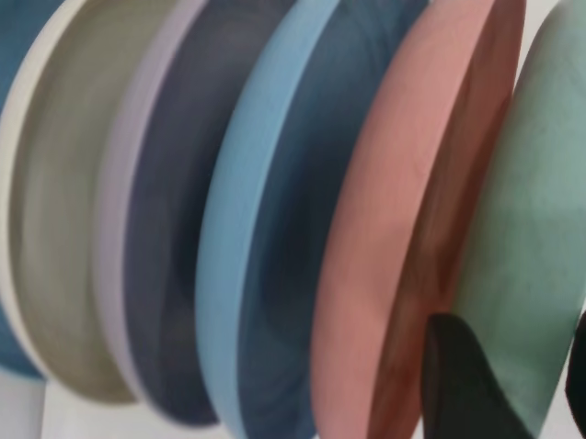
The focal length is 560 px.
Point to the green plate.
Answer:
[542, 238]

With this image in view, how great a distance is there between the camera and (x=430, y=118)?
0.400 feet

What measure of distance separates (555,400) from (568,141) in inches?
9.16

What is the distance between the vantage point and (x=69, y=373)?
20.8 cm

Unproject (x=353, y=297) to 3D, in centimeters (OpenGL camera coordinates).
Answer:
(1.4, -1.8, -12.9)

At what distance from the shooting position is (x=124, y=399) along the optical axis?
225 mm

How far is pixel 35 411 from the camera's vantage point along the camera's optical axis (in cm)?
39.8

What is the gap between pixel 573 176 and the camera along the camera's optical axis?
4.82 inches

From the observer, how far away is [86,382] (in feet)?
0.70

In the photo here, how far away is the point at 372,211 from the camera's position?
0.414 ft

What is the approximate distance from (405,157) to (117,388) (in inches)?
6.31

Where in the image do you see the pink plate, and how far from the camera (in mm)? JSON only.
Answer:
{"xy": [395, 229], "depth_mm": 123}

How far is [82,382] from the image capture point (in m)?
0.21

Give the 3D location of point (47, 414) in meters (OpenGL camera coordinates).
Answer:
(-0.174, -0.139, -0.405)
